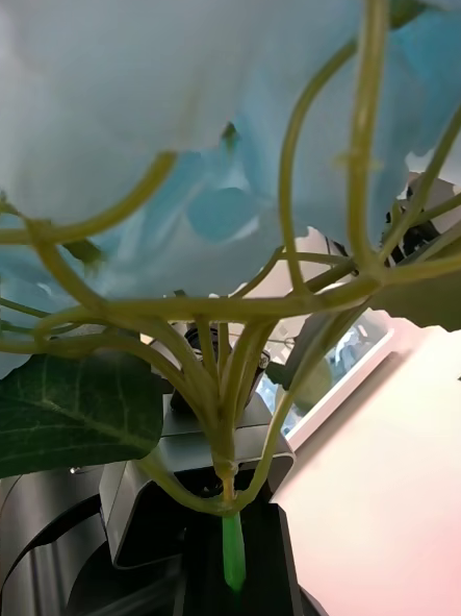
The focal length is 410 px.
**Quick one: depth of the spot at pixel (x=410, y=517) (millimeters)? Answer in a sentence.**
Its depth is about 392 millimetres.

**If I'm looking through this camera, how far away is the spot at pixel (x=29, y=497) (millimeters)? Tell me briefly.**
154 millimetres.

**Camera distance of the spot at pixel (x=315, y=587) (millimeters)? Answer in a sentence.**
I'd estimate 396 millimetres.

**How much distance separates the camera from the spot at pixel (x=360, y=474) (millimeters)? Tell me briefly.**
Approximately 481 millimetres.

